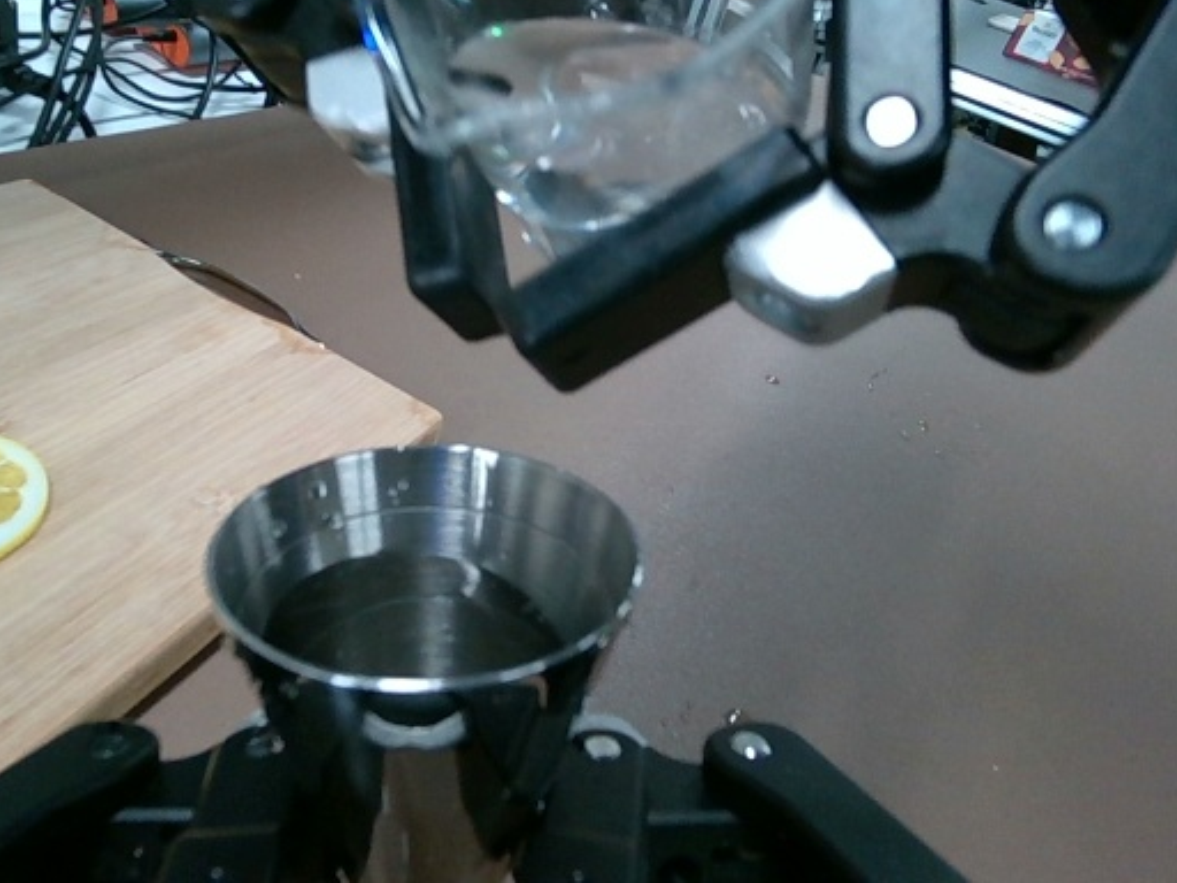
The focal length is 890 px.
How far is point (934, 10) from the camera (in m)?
0.107
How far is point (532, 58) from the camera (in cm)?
12.7
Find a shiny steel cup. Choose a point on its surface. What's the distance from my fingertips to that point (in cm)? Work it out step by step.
Where the fingertips would meet: pixel (443, 677), depth ≈ 16.4 cm
Shiny steel cup: pixel (424, 601), depth ≈ 11.5 cm
Ahead = object depth − fingertip depth = 11.5 − 16.4 = -4.9 cm
Right of the fingertips ≈ 0.1 cm
Down from the fingertips ≈ -2.8 cm
Straight-line distance = √(ahead² + right² + down²) = √((-4.9)² + 0.1² + (-2.8)²) = 5.6 cm
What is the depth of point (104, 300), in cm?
35.5
